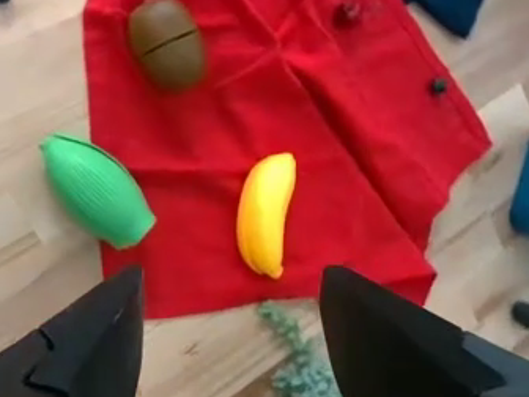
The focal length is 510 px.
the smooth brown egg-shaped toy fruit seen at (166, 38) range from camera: 13.6 inches
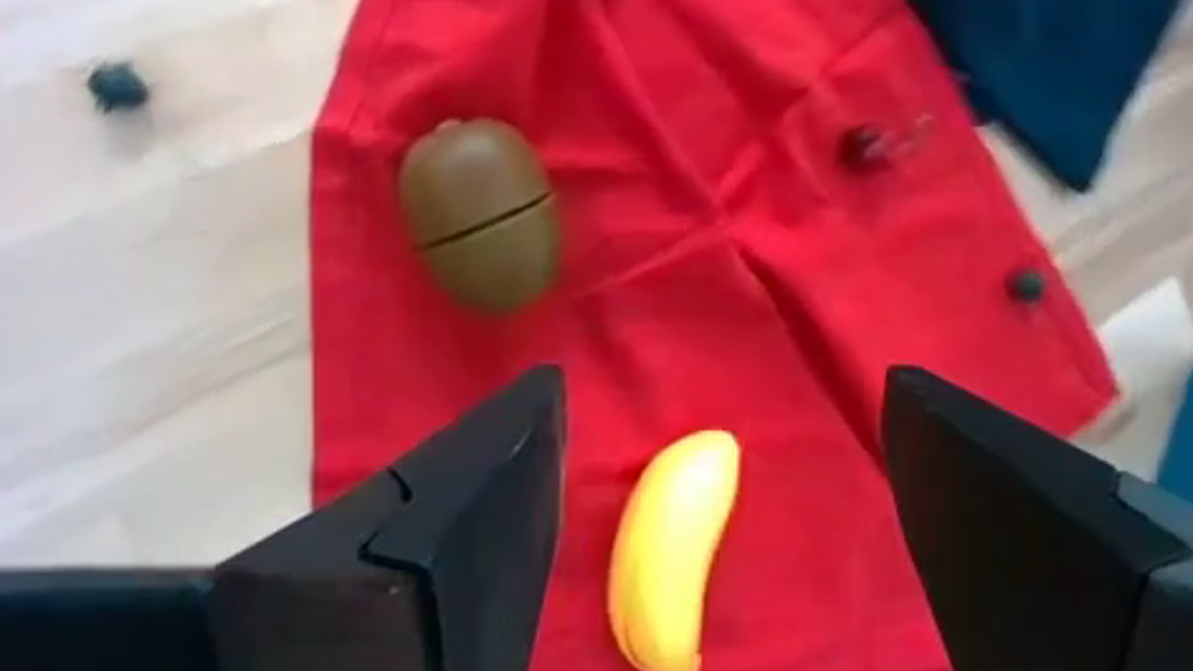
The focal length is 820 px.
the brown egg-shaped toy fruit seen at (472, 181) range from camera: 10.2 inches
